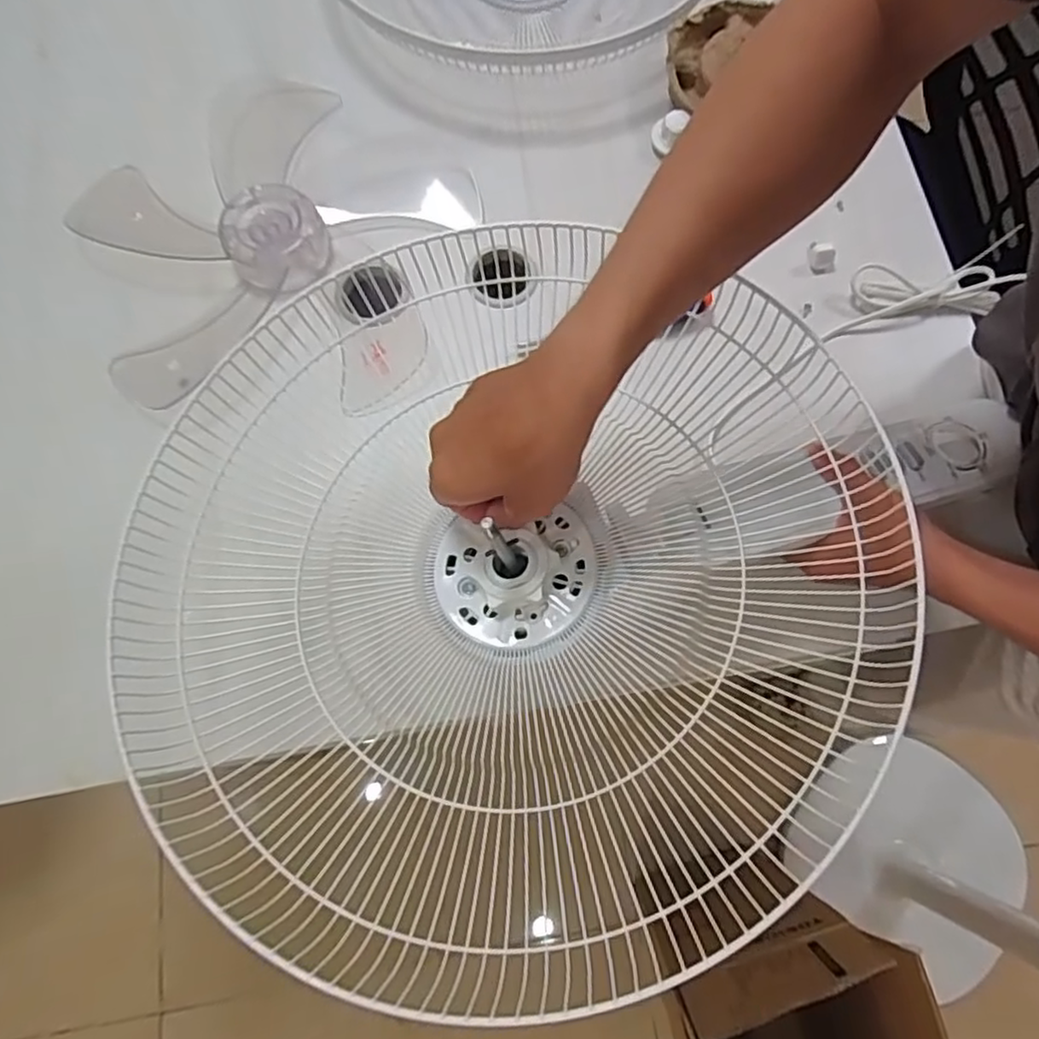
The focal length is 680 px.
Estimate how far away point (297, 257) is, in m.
0.623
